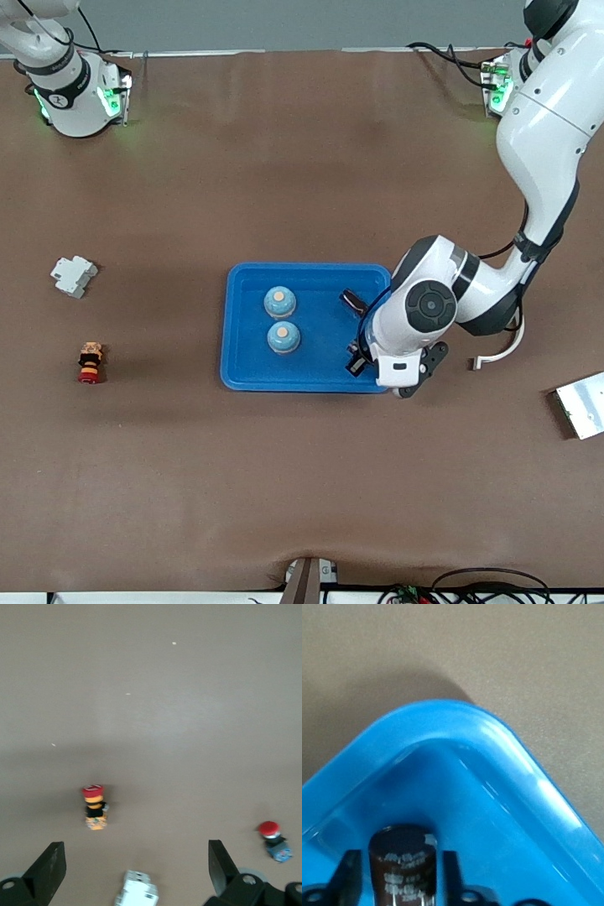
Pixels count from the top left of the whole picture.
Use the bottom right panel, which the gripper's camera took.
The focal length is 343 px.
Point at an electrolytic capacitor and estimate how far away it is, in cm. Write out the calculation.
Pixel: (403, 886)
Edge pixels: (372, 886), (436, 886)
Apparent size = 436 − 372 = 64 px
True size ≈ 2.7 cm
Depth = focal length × true size ÷ apparent size = 343 × 2.7 ÷ 64 = 14.5 cm
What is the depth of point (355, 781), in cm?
12.1
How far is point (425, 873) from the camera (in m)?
0.140
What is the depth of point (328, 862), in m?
0.164
